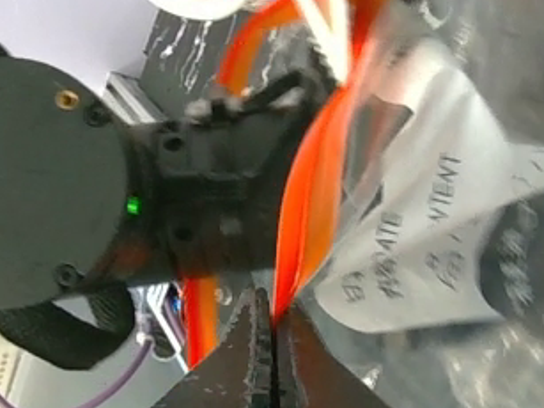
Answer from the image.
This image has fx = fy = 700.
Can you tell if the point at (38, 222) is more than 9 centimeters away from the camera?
Yes.

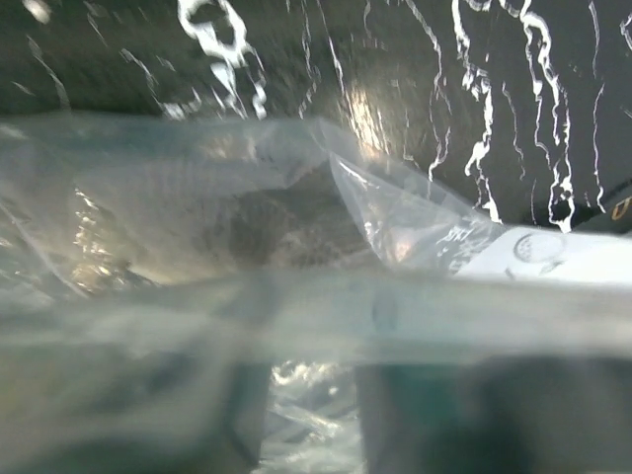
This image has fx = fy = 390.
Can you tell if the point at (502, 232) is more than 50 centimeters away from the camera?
No.

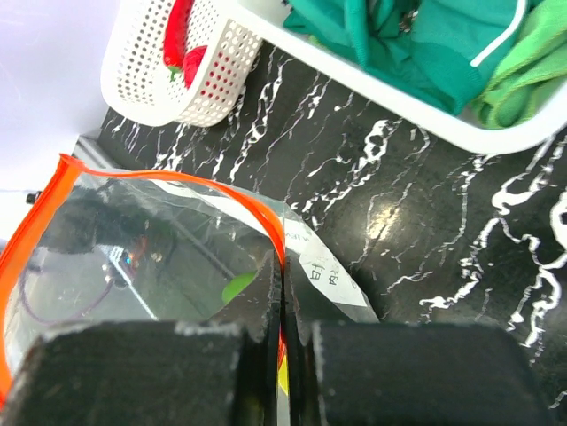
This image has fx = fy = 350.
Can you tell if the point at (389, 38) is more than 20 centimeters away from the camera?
Yes.

